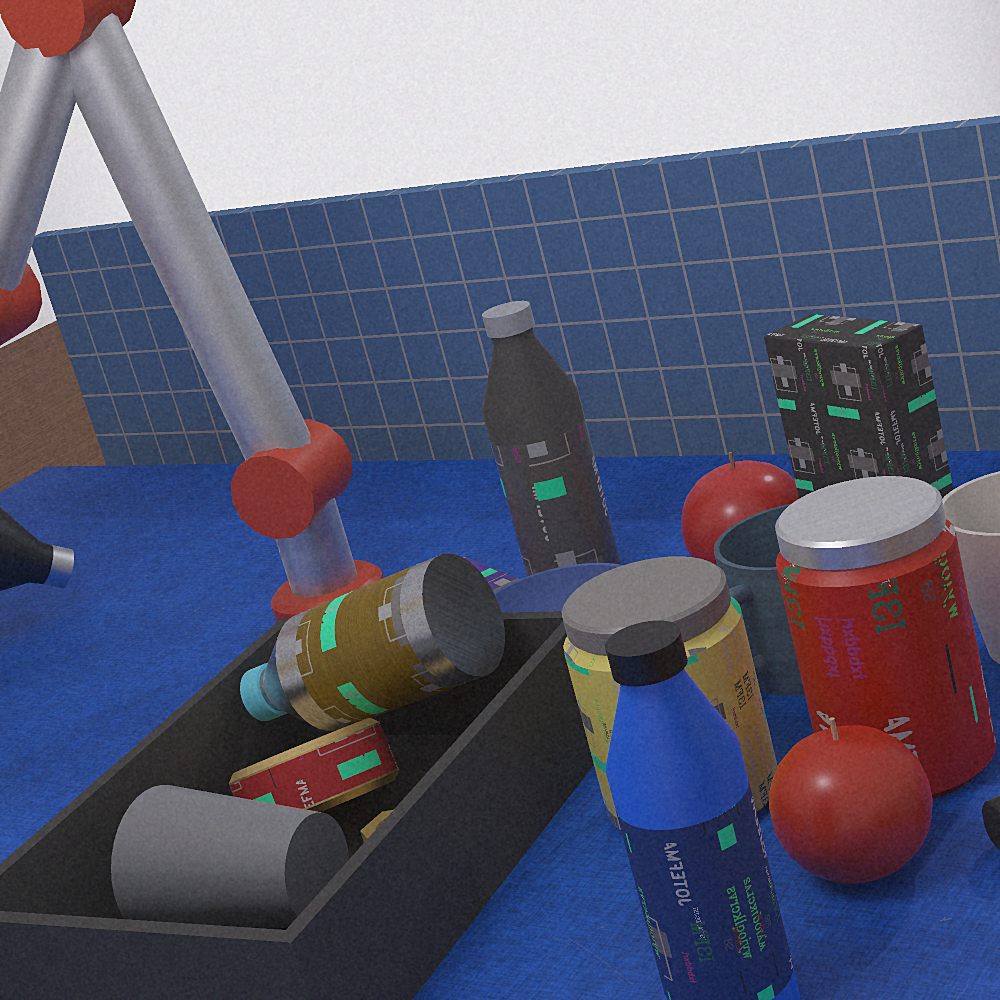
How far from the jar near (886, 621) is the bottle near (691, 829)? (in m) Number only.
0.182
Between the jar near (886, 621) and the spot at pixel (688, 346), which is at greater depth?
spot at pixel (688, 346)
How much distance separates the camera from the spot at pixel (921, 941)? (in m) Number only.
0.843
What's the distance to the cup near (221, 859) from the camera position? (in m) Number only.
0.940
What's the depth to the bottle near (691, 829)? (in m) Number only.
0.775
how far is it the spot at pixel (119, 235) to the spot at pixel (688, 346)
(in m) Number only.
0.583
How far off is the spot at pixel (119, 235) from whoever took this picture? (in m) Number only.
1.821
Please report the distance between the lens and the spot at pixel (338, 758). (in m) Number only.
1.016
